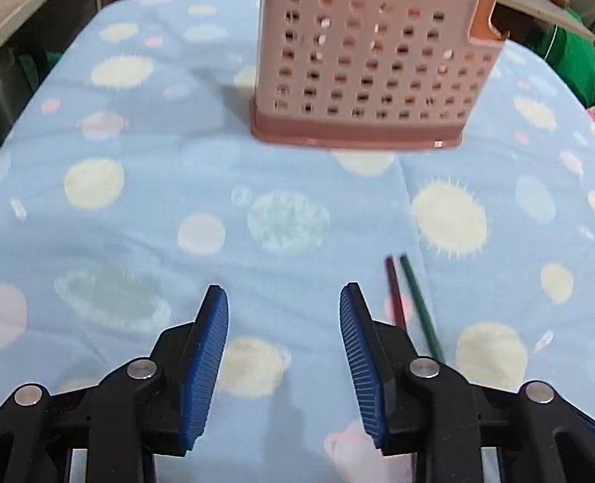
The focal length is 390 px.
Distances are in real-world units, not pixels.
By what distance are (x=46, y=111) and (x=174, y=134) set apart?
12.8 centimetres

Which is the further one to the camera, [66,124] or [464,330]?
[66,124]

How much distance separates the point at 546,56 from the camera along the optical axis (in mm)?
831

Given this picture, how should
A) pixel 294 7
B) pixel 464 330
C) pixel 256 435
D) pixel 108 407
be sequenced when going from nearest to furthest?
pixel 108 407 < pixel 256 435 < pixel 294 7 < pixel 464 330

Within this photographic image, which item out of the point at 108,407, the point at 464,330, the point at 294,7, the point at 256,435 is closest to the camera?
the point at 108,407

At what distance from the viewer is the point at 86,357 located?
18.3 cm

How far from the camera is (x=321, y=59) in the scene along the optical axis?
0.775 feet

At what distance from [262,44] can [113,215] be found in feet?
0.485

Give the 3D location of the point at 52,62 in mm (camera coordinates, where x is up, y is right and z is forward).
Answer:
(317, -454, 565)

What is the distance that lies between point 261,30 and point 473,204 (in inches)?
7.94

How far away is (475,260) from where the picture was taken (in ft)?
0.835

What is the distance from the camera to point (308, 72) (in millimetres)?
247

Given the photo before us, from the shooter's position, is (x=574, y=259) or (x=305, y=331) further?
(x=574, y=259)

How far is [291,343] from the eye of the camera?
0.208 m

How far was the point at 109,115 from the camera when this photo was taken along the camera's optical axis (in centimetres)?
28.4

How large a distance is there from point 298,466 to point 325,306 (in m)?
0.092

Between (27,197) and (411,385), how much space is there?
26.7cm

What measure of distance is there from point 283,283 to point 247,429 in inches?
3.40

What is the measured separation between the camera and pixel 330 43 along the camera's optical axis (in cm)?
22.4

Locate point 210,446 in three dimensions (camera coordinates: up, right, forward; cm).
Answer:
(-10.2, -4.1, 17.1)

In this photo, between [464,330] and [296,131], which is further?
[296,131]

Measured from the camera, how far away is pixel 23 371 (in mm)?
169

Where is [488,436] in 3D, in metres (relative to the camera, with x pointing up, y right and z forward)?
(-0.043, 0.040, 0.069)
